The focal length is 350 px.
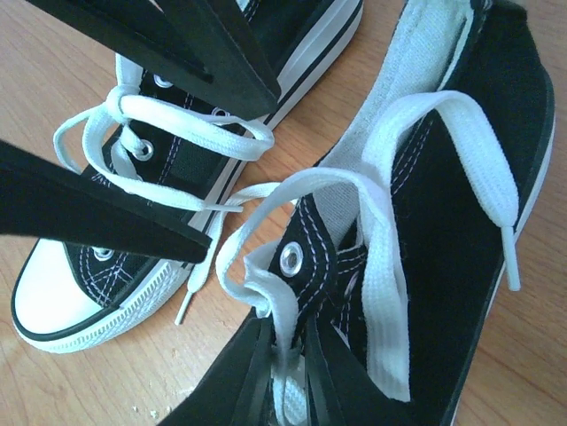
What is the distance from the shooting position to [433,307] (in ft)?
0.356

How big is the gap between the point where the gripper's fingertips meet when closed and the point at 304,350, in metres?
0.006

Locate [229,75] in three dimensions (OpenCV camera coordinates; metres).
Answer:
(-0.012, -0.030, 0.076)

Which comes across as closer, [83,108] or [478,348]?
[478,348]

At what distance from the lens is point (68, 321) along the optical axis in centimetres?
16.4

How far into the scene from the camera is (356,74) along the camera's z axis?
17.2cm

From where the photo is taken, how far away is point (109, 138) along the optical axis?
0.534 feet

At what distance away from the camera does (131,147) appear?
0.514 ft

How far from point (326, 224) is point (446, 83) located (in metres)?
0.053

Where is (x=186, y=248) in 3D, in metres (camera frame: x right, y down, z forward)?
(-0.019, 0.007, 0.069)

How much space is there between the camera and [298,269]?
0.095 meters

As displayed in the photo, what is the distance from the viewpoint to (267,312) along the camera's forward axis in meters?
0.096

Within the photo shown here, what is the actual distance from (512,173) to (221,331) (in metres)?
0.138

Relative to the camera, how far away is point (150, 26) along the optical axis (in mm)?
77

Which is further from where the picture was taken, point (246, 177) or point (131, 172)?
point (246, 177)

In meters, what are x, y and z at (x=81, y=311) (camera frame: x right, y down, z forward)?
(-0.096, 0.047, 0.162)

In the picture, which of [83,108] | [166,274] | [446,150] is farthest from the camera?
[83,108]

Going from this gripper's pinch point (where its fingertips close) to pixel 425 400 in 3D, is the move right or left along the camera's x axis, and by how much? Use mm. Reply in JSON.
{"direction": "right", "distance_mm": 42}

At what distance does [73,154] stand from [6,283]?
10.3 cm

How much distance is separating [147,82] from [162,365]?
139 mm

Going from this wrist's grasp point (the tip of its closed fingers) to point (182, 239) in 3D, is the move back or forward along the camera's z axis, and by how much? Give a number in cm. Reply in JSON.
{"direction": "back", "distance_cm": 2.8}

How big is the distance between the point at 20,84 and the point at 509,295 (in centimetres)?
38.8

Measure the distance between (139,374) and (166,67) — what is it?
0.165 meters

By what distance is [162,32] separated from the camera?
0.077m

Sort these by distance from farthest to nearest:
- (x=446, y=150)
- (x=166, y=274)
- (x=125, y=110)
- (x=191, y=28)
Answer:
(x=166, y=274)
(x=125, y=110)
(x=446, y=150)
(x=191, y=28)

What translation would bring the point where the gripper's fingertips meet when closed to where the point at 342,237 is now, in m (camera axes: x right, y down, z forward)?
(0.016, -0.026, 0.009)

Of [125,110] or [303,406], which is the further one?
[125,110]
